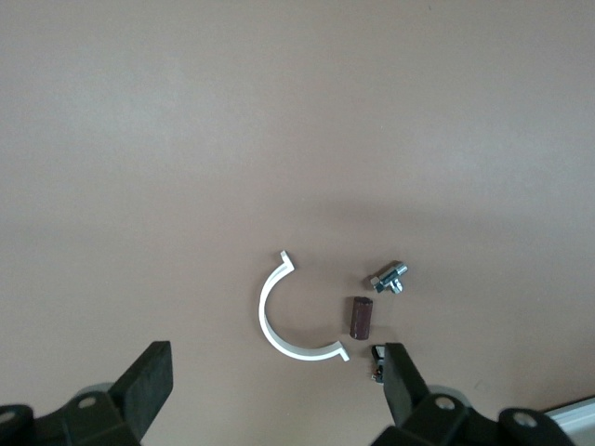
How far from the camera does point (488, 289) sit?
1.917 feet

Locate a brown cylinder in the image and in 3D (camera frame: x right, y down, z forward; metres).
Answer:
[361,317], at (0.093, 0.139, 0.554)

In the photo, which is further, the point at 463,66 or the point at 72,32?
the point at 463,66

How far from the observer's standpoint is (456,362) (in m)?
0.605

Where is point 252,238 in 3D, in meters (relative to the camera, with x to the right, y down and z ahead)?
(-0.072, 0.017, 0.539)

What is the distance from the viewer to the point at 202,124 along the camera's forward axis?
503 mm

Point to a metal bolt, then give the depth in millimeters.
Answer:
[389,278], 548 millimeters

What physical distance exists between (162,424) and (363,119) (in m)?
0.578

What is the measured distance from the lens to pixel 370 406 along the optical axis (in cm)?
60.8

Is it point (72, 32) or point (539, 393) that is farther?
point (539, 393)

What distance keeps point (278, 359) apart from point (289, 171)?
0.299 m

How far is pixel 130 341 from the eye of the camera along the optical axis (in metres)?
0.554

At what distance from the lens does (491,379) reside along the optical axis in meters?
0.617

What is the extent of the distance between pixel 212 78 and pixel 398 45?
264 mm

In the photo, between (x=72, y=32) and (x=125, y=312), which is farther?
(x=125, y=312)

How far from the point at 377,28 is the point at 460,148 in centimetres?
21.0

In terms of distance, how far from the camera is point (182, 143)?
0.506 metres

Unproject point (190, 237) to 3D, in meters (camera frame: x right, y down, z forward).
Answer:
(-0.163, 0.015, 0.531)

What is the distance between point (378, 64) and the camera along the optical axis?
506 mm
